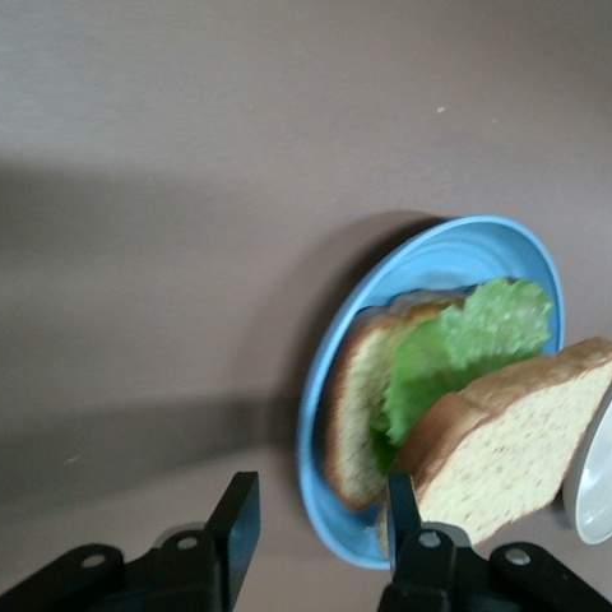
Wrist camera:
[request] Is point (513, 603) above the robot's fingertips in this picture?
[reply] Nope.
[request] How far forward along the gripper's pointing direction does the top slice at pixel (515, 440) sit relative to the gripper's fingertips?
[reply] The approach-axis offset between the TCP and the top slice at pixel (515, 440) is 6.5 cm.
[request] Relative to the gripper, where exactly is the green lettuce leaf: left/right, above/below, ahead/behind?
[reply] The gripper-frame move from the fingertips to the green lettuce leaf is 6.3 cm to the right, 3.6 cm up and 7.5 cm forward.
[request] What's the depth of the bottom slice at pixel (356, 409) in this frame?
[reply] In this image, the depth of the bottom slice at pixel (356, 409) is roughly 22.1 cm.
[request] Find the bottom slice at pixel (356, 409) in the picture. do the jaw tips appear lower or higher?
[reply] The jaw tips are lower in the picture.
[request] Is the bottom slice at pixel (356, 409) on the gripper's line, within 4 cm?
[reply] Yep
